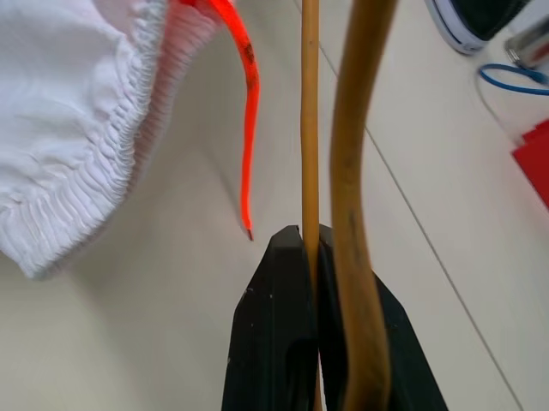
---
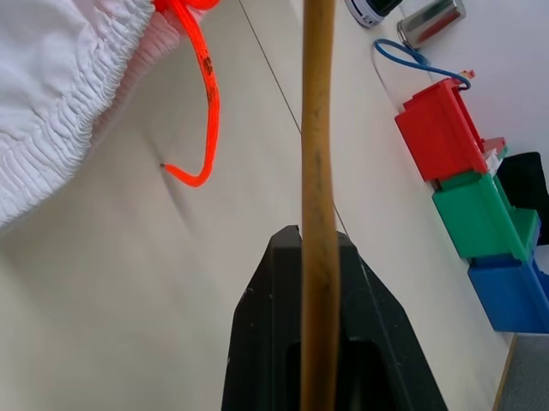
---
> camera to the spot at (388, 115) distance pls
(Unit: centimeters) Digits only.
49.7
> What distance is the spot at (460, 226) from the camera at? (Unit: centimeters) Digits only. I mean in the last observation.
51.0
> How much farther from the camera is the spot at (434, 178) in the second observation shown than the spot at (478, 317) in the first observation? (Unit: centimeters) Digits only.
20.7
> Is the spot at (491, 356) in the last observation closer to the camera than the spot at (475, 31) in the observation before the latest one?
No.
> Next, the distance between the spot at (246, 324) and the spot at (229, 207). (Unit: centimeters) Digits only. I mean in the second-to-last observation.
14.9
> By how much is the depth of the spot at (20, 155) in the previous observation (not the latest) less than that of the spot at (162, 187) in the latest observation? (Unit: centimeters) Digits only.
11.7
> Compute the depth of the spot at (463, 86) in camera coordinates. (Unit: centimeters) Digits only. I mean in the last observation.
50.6
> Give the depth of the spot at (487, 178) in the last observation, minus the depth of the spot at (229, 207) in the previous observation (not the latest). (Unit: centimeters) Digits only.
24.3
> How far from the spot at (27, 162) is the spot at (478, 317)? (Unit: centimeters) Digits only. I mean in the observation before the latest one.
34.9
